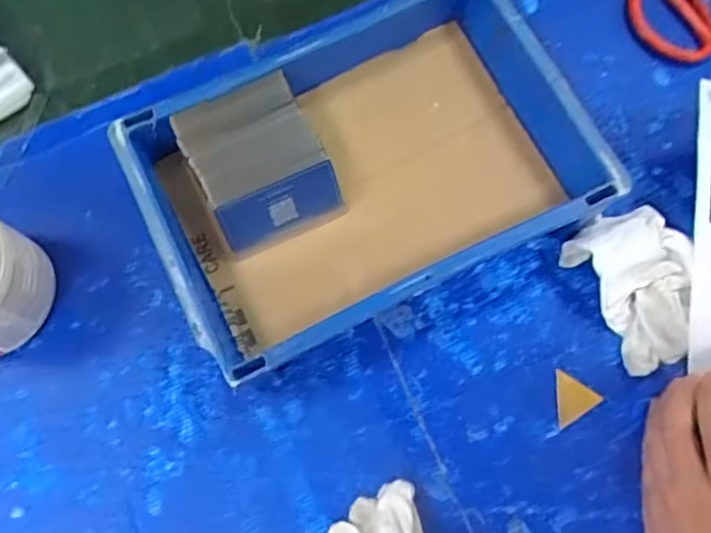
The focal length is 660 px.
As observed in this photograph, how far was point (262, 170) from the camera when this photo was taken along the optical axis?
0.459 m

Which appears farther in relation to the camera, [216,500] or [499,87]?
[499,87]

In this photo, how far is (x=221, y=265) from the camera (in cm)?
48.8

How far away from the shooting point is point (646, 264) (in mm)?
468

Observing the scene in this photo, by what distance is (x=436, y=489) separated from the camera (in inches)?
18.19

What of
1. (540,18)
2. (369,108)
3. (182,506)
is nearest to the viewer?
(182,506)

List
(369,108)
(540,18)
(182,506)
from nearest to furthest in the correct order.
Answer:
(182,506) < (369,108) < (540,18)

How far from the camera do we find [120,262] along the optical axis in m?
0.514

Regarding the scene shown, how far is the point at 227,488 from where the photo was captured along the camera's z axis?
463 mm

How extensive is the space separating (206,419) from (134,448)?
0.053 metres

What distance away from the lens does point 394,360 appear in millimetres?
484

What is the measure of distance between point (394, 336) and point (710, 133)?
0.268m

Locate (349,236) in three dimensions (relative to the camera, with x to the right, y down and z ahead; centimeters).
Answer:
(-0.5, -2.3, 49.4)

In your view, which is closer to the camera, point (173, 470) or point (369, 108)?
point (173, 470)

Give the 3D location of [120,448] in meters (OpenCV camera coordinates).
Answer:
(-0.167, 0.130, 0.468)

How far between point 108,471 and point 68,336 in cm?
10.4

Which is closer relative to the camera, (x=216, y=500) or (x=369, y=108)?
(x=216, y=500)

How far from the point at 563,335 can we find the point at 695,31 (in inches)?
11.08

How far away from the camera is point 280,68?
0.477 m

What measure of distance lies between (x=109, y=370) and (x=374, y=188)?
0.240 meters

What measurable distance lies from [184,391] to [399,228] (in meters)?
0.200

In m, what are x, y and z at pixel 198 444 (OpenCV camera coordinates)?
(-0.112, 0.127, 0.471)

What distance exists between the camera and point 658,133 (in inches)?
20.82
